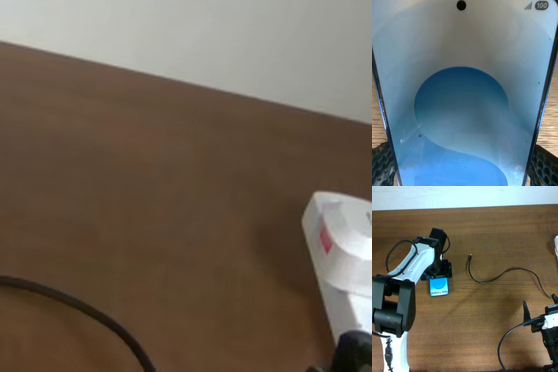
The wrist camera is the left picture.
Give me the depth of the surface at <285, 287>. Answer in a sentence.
From the viewpoint of this photo, the surface at <285, 287> is 16.5 inches away.
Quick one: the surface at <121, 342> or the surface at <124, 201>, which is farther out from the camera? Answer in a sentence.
Of the two, the surface at <124, 201> and the surface at <121, 342>, the farther is the surface at <124, 201>.
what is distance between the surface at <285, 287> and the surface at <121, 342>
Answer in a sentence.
The distance from the surface at <285, 287> to the surface at <121, 342> is 4.8 inches.
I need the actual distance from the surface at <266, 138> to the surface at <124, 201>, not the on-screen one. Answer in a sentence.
The distance of the surface at <266, 138> from the surface at <124, 201> is about 7.2 inches.
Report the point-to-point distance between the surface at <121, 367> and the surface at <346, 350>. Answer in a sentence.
The surface at <121, 367> and the surface at <346, 350> sit about 9.4 inches from each other.
